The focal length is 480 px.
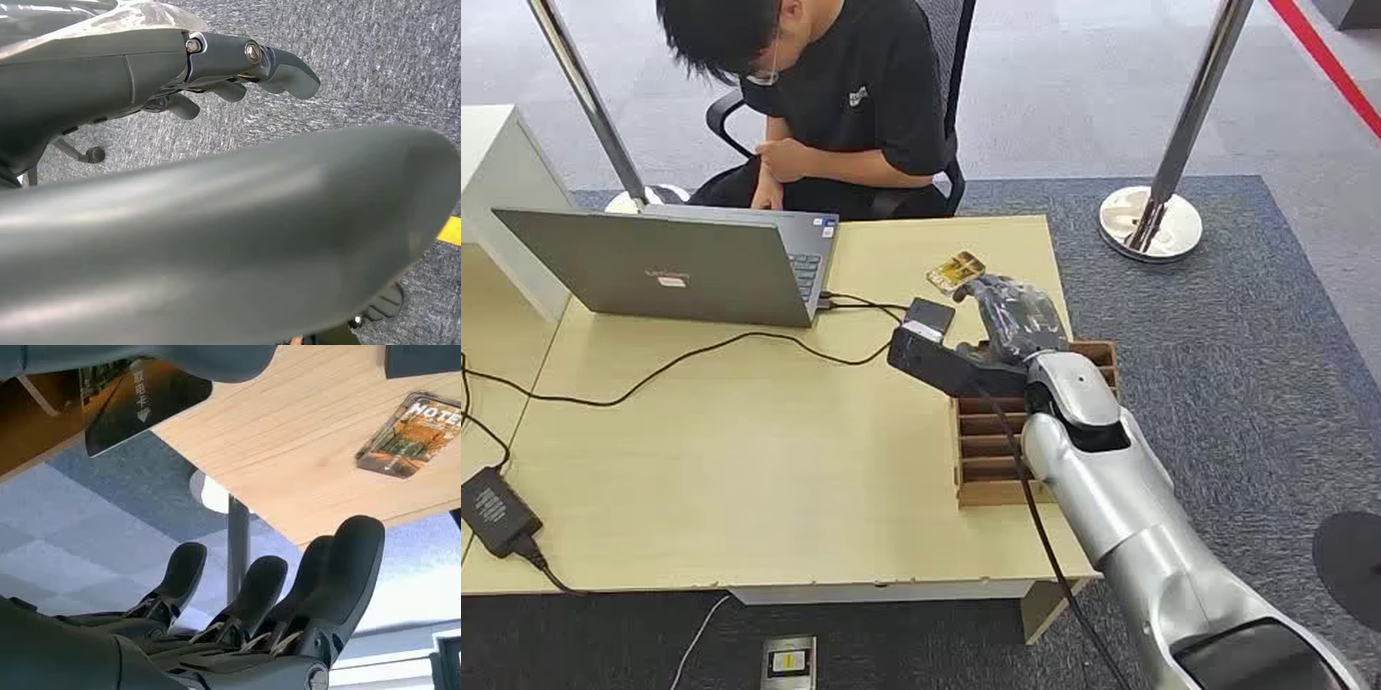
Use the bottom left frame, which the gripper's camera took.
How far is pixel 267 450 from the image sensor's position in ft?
1.08

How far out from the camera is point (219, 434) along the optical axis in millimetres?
320

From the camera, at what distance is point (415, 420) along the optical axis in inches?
11.58

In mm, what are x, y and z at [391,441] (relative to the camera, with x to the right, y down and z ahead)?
(105, -49, 311)

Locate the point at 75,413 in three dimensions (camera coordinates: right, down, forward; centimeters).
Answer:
(-4.9, -3.3, 15.8)

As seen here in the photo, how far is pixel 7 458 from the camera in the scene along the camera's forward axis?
0.17 meters

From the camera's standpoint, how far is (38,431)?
0.555ft

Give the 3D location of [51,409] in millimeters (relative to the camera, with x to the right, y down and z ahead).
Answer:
(-58, -35, 160)

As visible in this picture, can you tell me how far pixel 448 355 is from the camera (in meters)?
0.24

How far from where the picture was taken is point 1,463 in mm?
177

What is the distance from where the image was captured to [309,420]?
1.001ft

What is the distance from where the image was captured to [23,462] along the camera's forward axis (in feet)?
0.55
